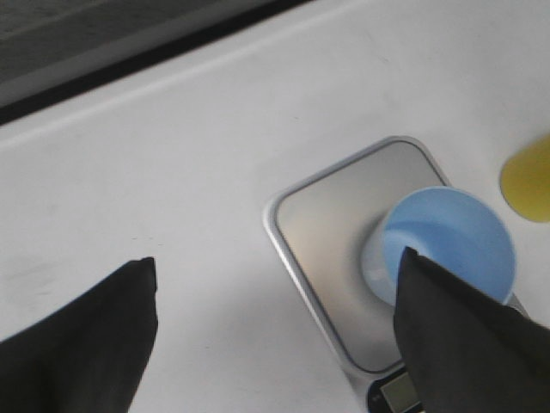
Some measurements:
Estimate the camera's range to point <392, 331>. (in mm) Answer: roughly 298 mm
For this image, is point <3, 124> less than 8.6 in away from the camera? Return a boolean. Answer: false
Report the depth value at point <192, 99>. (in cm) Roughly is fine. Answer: roughly 38 cm
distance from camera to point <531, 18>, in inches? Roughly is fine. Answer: roughly 17 in
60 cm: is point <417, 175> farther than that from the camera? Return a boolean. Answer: false
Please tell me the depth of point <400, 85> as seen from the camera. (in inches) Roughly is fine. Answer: roughly 15 in
